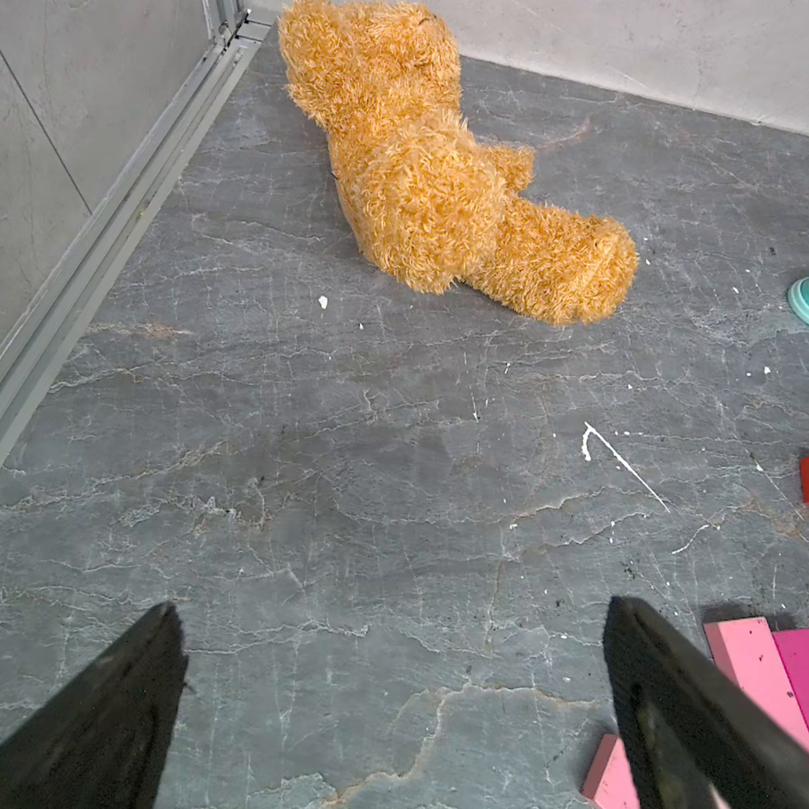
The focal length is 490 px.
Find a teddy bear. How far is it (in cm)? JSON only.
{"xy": [441, 221], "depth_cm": 21.0}
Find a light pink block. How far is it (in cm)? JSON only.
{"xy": [744, 647], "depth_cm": 25.8}
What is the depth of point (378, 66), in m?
0.344
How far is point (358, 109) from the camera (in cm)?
30.7
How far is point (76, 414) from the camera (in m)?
0.300
